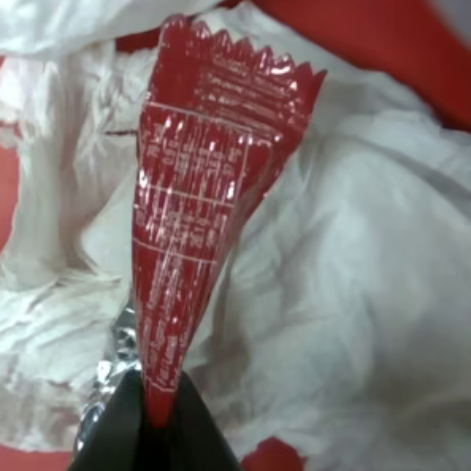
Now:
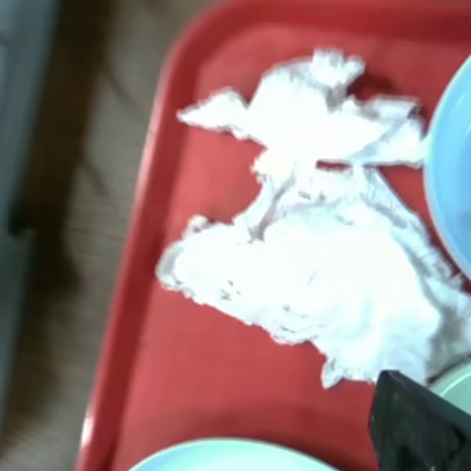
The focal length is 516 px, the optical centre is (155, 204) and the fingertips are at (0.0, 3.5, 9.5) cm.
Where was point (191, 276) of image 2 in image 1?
out of view
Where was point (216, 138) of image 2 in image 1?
out of view
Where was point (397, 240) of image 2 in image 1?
[370, 147]
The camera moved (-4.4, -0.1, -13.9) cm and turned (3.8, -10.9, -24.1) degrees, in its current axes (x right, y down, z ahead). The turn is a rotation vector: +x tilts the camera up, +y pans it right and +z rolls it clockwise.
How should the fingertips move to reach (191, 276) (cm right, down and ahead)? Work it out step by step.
Same point in image 1: out of view, so can't triangulate
Depth ≈ 25.1 cm
Right of the camera = (x - centre x) * depth / focal length = (191 - 155) * 25.1 / 516 = 1.8 cm
Down from the camera = (y - centre y) * depth / focal length = (276 - 204) * 25.1 / 516 = 3.5 cm
Offset = (right, down, depth) - fingertips = (1.8, 3.5, 25.1) - (0.0, 3.5, 9.5) = (1.8, 0.0, 15.6) cm
If I closed now, would that point be between the fingertips? no
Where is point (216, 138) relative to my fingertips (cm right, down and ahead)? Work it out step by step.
Same point in image 1: out of view, so can't triangulate
Depth ≈ 26.4 cm
Right of the camera = (x - centre x) * depth / focal length = (216 - 155) * 26.4 / 516 = 3.1 cm
Down from the camera = (y - centre y) * depth / focal length = (138 - 204) * 26.4 / 516 = -3.4 cm
Offset = (right, down, depth) - fingertips = (3.1, -3.4, 26.4) - (0.0, 3.5, 9.5) = (3.1, -6.9, 16.9) cm
If I closed now, would that point be between the fingertips? no
